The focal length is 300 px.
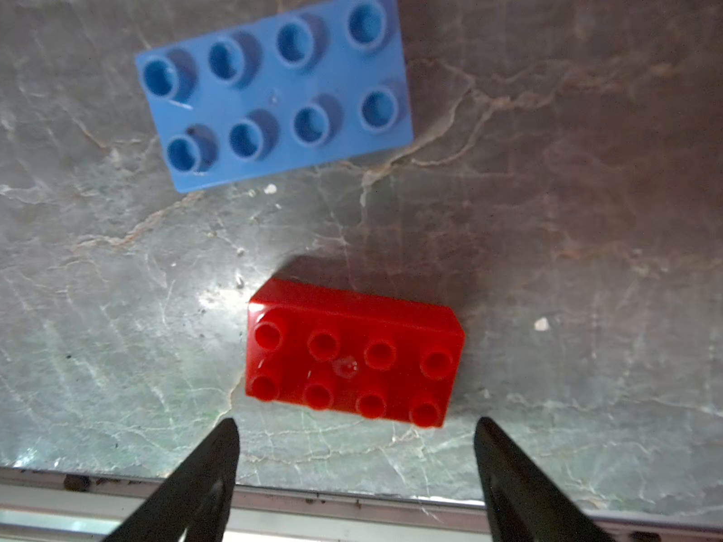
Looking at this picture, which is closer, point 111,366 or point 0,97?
point 0,97

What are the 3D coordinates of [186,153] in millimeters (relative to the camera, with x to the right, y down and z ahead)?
(-45, -28, 77)

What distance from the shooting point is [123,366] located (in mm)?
118

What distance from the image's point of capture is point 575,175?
0.093 meters

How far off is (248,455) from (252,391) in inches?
2.08

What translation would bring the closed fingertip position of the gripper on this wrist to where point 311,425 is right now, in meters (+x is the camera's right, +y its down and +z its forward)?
(-0.019, 0.009, 0.026)

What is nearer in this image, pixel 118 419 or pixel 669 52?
pixel 669 52

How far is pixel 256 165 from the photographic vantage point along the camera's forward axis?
77 mm

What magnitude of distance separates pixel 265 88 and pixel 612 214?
10.7 cm

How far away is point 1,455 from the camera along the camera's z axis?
133 mm

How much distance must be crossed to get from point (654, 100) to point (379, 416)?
11.7cm

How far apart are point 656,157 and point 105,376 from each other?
0.204 metres

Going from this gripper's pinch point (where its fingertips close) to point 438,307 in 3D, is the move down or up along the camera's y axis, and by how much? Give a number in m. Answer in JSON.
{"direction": "up", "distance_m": 0.037}

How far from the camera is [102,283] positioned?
109 mm

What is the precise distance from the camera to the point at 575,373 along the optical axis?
0.367 feet

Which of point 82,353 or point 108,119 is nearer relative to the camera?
point 108,119

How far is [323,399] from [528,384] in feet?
0.249

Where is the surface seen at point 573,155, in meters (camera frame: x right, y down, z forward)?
(0.064, -0.032, 0.092)

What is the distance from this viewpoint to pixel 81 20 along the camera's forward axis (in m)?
0.086

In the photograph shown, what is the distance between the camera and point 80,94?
0.092m

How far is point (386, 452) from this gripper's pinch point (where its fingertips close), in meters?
0.036

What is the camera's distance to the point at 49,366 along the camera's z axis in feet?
0.392

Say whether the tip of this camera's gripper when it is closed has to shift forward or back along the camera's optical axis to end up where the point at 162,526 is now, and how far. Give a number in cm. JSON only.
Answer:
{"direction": "back", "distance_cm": 3.4}

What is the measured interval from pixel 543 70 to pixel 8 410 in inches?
9.10

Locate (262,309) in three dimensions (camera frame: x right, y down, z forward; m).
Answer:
(-0.029, 0.010, 0.089)
